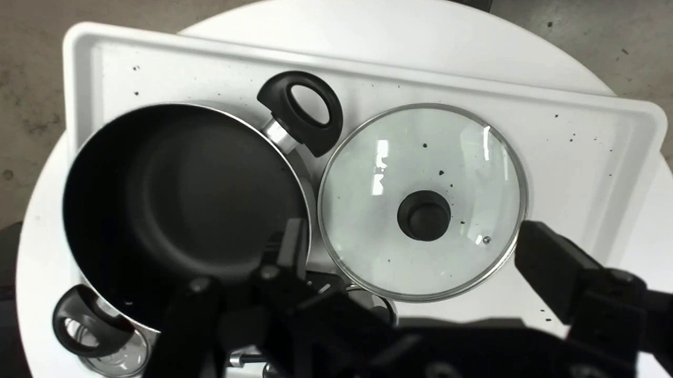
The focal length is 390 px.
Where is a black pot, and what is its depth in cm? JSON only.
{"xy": [205, 183], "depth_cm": 50.3}
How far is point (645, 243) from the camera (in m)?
0.476
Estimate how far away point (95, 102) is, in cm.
47.6
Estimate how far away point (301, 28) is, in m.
0.442
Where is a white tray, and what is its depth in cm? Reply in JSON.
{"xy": [473, 87], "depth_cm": 43.1}
